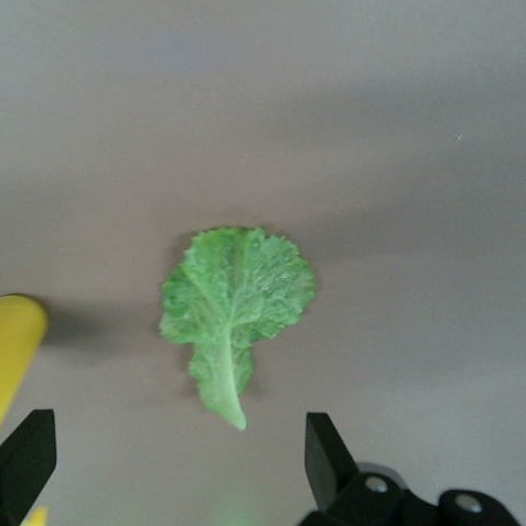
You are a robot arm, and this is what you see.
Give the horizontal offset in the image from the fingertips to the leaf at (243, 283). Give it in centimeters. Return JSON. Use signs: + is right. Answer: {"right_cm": 3.5}
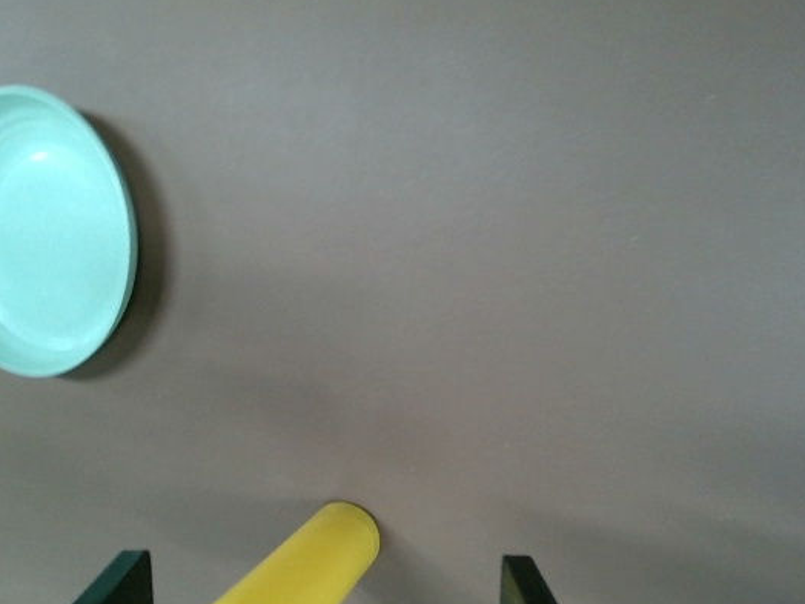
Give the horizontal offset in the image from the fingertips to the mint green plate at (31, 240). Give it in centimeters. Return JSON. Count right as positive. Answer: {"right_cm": -23.7}
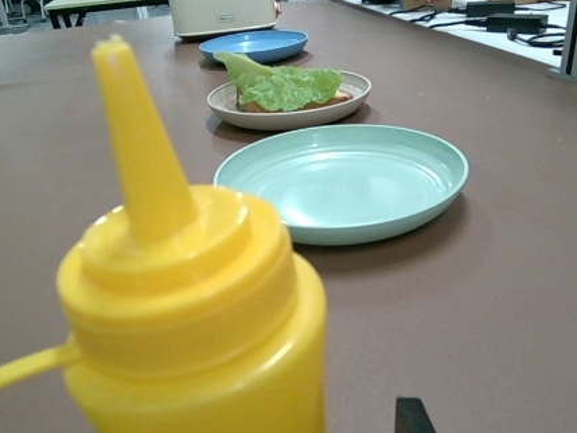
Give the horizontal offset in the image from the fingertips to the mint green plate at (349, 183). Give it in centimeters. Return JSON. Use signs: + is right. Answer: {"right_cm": 4.4}
